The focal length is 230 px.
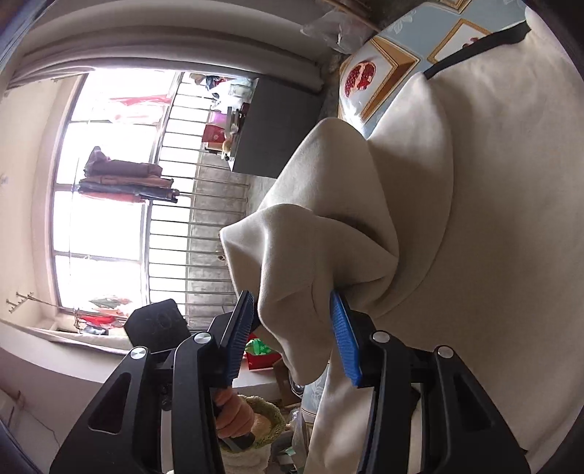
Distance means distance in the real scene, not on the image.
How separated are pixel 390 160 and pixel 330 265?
0.311 feet

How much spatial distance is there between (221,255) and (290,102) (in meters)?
1.88

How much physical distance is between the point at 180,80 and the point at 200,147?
854mm

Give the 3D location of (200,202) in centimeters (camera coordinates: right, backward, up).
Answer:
(-96.0, -224.0, 41.7)

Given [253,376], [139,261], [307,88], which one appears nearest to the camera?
[307,88]

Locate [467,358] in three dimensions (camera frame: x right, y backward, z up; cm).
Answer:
(10.2, -8.7, -6.8)

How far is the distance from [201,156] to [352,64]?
2.25 m

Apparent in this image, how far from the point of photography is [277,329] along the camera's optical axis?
0.12 meters

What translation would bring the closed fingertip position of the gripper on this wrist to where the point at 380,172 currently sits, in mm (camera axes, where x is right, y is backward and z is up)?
(67, -28, 89)

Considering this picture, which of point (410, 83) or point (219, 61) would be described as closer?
point (410, 83)

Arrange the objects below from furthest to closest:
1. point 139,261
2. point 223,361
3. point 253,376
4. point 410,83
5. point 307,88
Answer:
point 139,261 → point 253,376 → point 307,88 → point 410,83 → point 223,361

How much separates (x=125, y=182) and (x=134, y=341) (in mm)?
1515

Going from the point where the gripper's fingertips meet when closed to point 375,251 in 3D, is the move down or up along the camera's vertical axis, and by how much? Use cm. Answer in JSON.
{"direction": "up", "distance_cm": 3.1}

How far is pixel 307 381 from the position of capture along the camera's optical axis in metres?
0.14

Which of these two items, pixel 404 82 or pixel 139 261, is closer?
pixel 404 82

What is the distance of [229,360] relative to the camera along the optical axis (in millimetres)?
71

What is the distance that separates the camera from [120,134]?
63.47 inches

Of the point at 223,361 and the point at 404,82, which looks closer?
the point at 223,361

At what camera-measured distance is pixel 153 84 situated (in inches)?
62.04

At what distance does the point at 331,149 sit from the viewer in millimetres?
129

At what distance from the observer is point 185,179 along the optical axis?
2105 mm

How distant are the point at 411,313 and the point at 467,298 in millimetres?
39

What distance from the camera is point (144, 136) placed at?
69.41 inches

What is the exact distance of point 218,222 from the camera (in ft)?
7.85

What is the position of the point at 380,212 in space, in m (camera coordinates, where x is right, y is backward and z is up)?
(0.052, -0.123, 0.017)

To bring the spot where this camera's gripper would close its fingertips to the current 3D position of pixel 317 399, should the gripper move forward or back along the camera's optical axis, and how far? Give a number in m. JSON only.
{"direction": "forward", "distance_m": 0.091}

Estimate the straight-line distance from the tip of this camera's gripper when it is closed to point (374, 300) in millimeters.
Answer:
59
